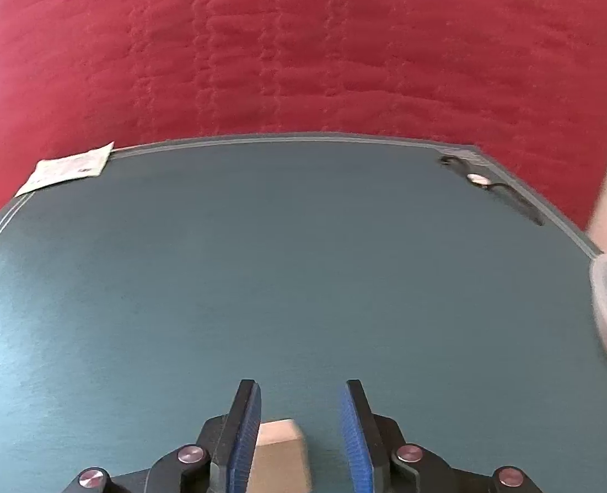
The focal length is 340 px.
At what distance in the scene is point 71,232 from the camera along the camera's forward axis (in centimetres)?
28.3

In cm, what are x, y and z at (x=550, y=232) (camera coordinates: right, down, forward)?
(29.5, -2.9, 33.2)

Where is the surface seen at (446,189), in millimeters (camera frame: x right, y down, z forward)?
(172, -74, 387)

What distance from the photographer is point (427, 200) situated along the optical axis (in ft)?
1.163

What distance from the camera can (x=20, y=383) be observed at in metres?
0.146

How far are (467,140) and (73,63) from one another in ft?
2.282

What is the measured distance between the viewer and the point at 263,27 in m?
0.439

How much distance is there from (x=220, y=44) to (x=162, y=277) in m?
0.394

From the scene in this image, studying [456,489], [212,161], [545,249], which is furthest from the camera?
[212,161]

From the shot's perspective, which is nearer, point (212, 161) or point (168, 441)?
point (168, 441)

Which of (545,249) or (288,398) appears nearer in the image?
(288,398)

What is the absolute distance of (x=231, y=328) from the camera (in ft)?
0.646

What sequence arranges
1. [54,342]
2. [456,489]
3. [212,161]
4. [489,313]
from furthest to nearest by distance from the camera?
[212,161] > [489,313] > [54,342] > [456,489]

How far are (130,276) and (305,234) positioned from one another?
14.4 centimetres

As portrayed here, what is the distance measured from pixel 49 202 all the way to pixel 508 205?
575 mm

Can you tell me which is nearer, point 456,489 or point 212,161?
point 456,489

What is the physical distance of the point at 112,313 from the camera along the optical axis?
201mm

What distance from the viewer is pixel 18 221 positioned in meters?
0.306

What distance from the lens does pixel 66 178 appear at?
1.257 ft

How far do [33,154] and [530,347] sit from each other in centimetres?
72.8

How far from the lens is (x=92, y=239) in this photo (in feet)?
0.899

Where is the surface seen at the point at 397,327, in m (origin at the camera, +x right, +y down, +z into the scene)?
(0.059, 0.050, 0.202)

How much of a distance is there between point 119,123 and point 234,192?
0.975 feet
